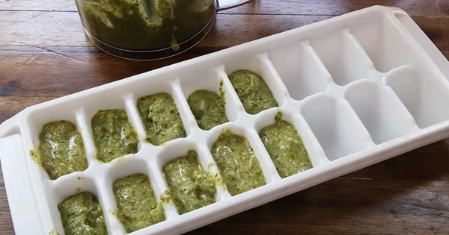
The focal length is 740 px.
From this vantage point, how far off is the green pesto cube located at [237, 163]?
[a] 220 millimeters
[b] 119 millimeters
[c] 407 millimeters
[d] 64 millimeters
c

How far off is the ice cube tray compartment located at [379, 111] from whoever took this picture?
[a] 695 millimeters
[b] 272 millimeters
[c] 435 millimeters
[d] 1111 millimeters
c

